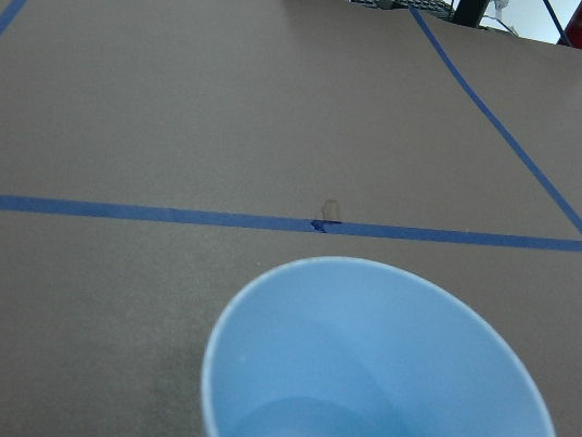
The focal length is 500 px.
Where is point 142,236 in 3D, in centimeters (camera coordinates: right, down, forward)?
(-7.1, 0.9, 23.9)

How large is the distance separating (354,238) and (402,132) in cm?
13.8

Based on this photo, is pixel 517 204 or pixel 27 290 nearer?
pixel 27 290

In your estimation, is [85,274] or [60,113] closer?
[85,274]

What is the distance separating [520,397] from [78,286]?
0.17 meters

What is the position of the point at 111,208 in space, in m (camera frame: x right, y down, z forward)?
(-0.089, -0.005, 0.248)

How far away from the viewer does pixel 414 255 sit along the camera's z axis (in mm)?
275

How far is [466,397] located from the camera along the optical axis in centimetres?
13.0

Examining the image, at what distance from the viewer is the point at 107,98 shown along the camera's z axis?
322 mm

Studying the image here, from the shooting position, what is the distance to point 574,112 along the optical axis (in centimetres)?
49.3

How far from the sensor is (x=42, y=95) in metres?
0.31

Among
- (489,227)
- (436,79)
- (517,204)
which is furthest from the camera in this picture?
(436,79)

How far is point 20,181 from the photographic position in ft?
0.81

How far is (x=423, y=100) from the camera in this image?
0.43 meters

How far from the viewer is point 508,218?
1.067ft

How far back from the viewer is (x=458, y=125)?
412mm

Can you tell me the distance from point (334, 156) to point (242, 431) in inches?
7.86

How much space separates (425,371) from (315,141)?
0.22 m

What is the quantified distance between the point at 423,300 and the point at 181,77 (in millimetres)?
286

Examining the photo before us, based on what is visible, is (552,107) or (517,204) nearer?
(517,204)

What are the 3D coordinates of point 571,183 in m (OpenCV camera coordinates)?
(0.213, -0.026, 0.381)

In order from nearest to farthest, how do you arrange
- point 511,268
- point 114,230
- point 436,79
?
point 114,230 < point 511,268 < point 436,79
